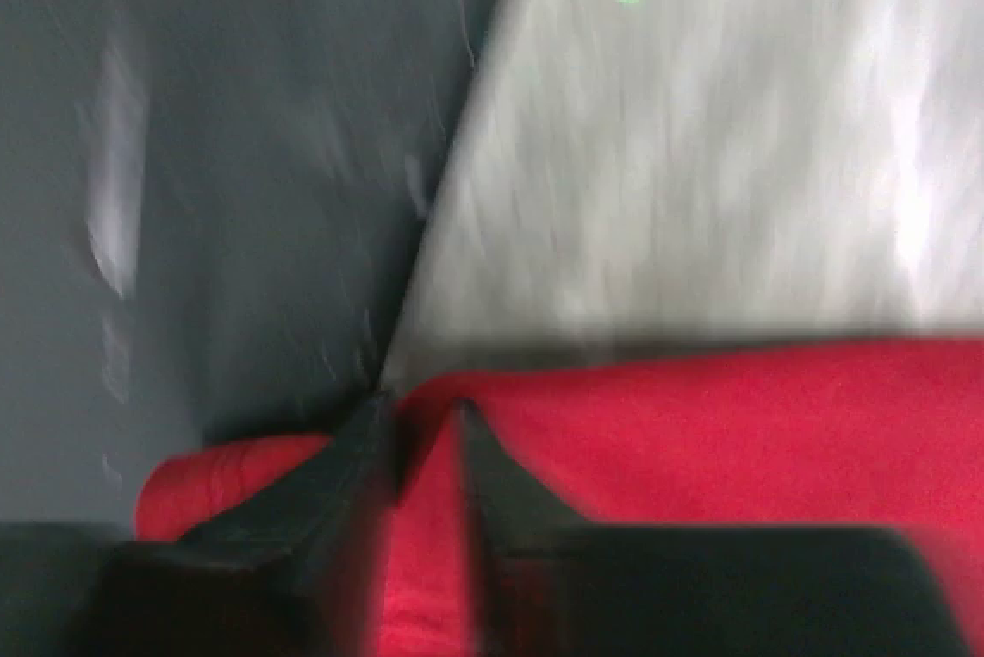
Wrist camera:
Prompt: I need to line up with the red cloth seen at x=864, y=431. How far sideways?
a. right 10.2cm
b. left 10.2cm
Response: a. right 10.2cm

